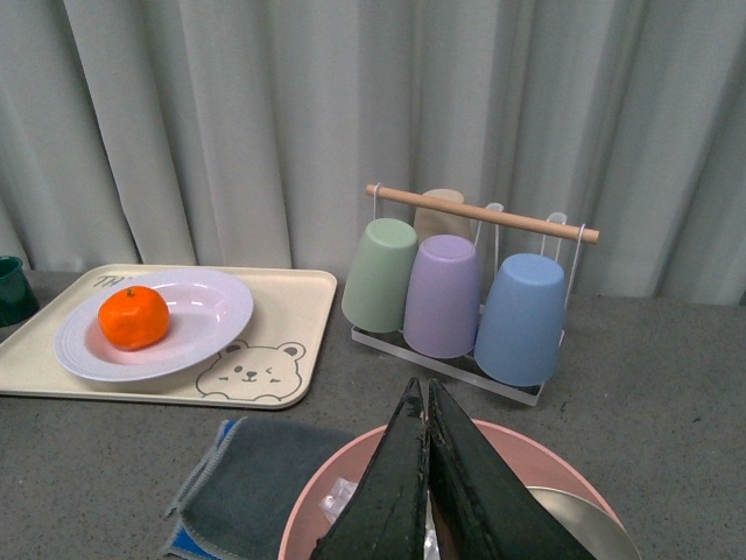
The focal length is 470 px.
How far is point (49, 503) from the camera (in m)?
0.392
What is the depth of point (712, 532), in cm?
36.7
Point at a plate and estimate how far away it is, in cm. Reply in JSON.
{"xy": [211, 303], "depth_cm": 63.3}
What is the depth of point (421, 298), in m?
0.446
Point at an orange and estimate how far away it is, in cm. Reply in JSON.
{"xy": [133, 317], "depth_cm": 53.6}
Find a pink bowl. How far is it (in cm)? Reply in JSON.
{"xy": [532, 461], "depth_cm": 31.5}
